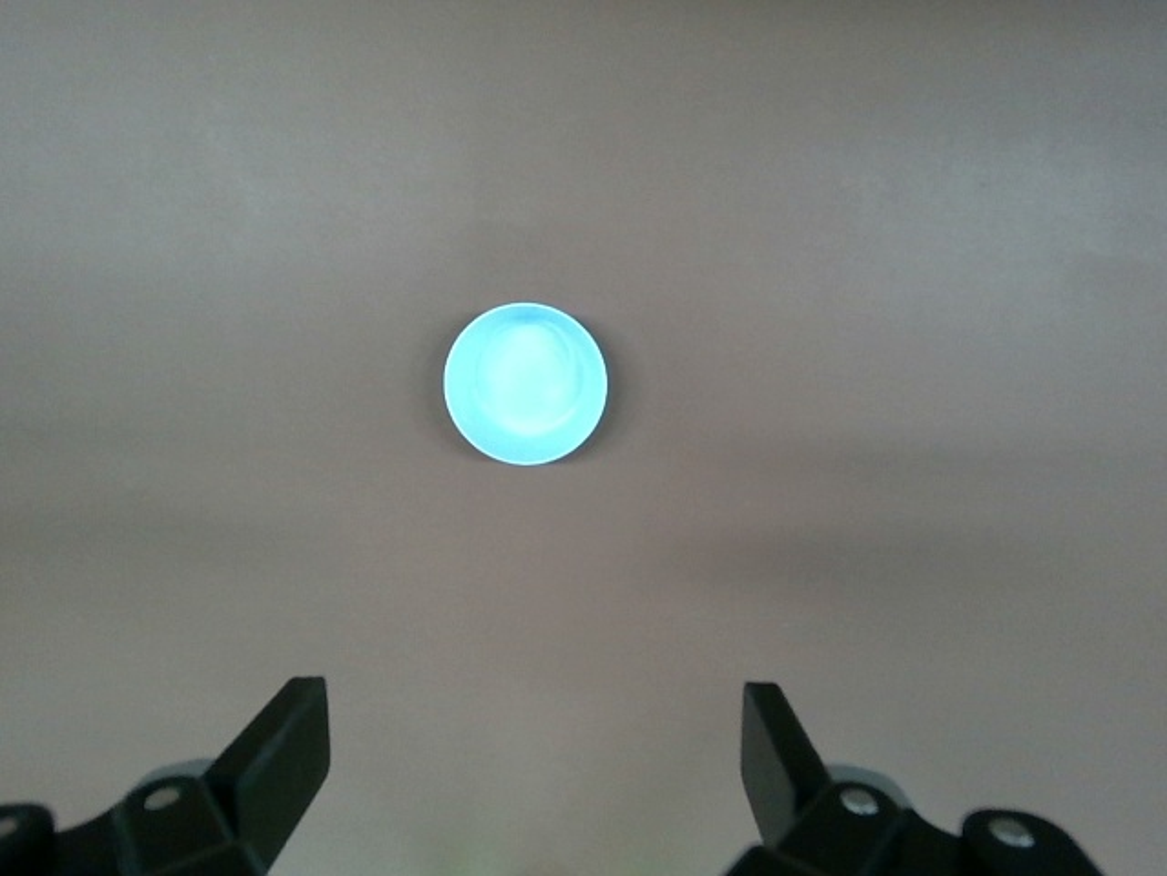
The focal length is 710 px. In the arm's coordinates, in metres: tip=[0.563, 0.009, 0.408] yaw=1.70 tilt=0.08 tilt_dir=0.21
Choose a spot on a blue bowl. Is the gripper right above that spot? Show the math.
Blue bowl: pixel (524, 365)
Where the gripper would land: (565, 420)
Gap right in the image ≈ -0.032 m
Gap up in the image ≈ 0.042 m
Image right, in the arm's axes = (cos(yaw), sin(yaw)) = (cos(1.70), sin(1.70)) = (-0.129, 0.992)
Image up, in the arm's axes = (-sin(yaw), cos(yaw)) = (-0.992, -0.129)
Move = gap right * image right + gap up * image up = -0.032 * (-0.129, 0.992) + 0.042 * (-0.992, -0.129) = (-0.038, -0.037) m
Target = tip + move = (0.563, 0.009) + (-0.038, -0.037) = (0.525, -0.028) m
Distance to move = sqrt((-0.038)^2 + (-0.037)^2) = 0.053 m
Lined up (within 0.02 m)? 0.053 >= 0.02, so no
